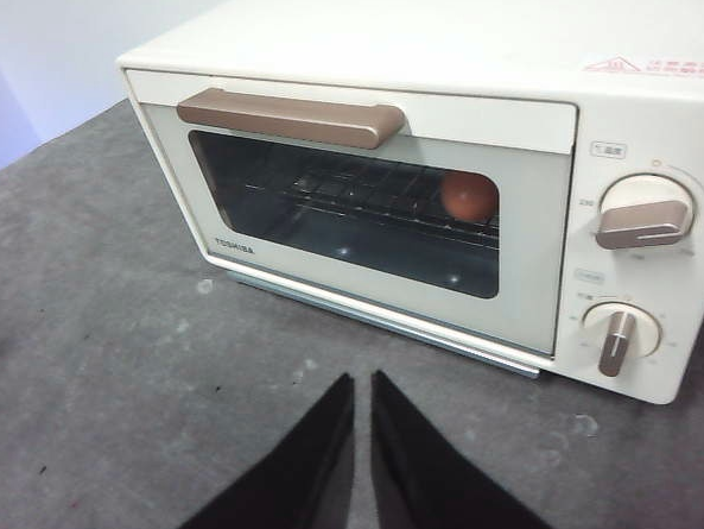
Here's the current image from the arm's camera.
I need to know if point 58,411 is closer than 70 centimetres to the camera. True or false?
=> true
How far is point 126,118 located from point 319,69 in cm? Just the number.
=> 63.0
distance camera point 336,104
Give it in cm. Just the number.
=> 27.3
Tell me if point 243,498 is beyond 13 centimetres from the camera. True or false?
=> false
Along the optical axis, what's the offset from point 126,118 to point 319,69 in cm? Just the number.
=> -53.0
